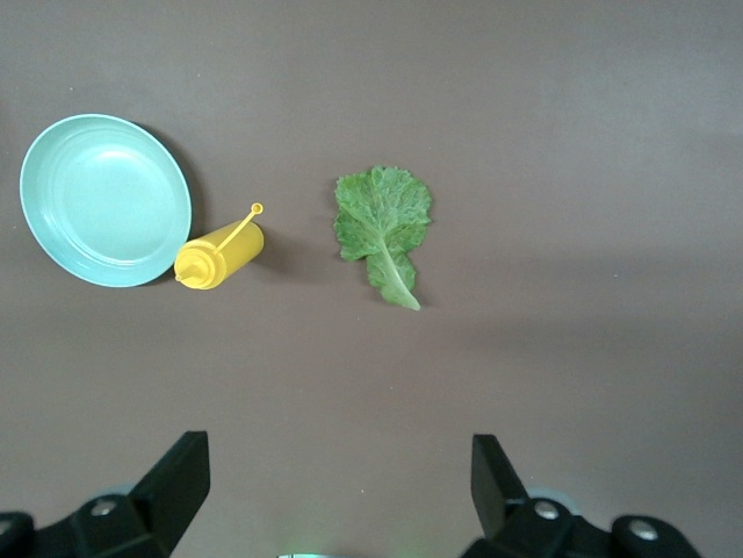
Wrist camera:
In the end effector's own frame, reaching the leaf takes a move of two centimetres right, nine centimetres up and thirty-seven centimetres forward.
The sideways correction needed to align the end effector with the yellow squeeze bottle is thirteen centimetres left.
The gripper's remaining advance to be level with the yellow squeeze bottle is twenty-four centimetres.
